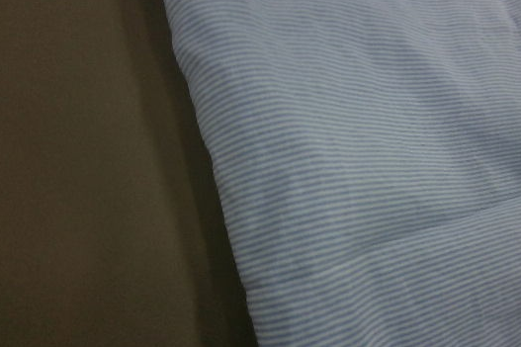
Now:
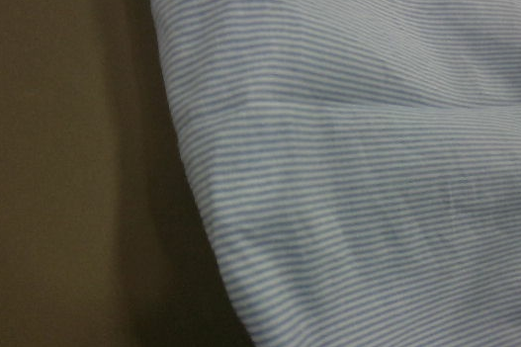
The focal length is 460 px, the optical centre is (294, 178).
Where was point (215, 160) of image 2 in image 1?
[288, 330]
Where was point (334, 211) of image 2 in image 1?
[388, 346]
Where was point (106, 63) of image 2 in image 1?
[176, 232]
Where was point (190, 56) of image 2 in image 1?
[258, 233]
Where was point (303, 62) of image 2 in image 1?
[354, 221]
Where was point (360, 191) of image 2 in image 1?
[407, 325]
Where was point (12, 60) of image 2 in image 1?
[98, 246]
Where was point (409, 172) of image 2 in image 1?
[447, 298]
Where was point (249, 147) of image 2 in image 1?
[317, 313]
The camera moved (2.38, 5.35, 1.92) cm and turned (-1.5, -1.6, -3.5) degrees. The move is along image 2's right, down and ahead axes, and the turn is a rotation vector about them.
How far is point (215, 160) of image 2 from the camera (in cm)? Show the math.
Same point in image 1: (288, 330)
Lens distortion: small
Without the rotation = (288, 330) rotated by (1.5, 1.6, 3.5) degrees = (292, 316)
Parallax in y = 316 - 160 = 156 px
Pixels from centre = 316 - 178 = 138 px
Depth = (focal length · move down - pixels from centre · move ahead) / parallax = (460 · 5.35 - 138 · 1.92) / 156 = (2461 - 264.96) / 156 = 2196.04 / 156 = 14.1 cm
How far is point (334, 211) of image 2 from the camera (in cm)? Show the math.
Same point in image 1: (388, 346)
Lens distortion: small
Without the rotation = (388, 346) rotated by (1.5, 1.6, 3.5) degrees = (390, 339)
Parallax in y = 339 - 211 = 128 px
Pixels from centre = 339 - 178 = 161 px
Depth = (focal length · move down - pixels from centre · move ahead) / parallax = (460 · 5.35 - 161 · 1.92) / 128 = (2461 - 309.12) / 128 = 2151.88 / 128 = 16.8 cm
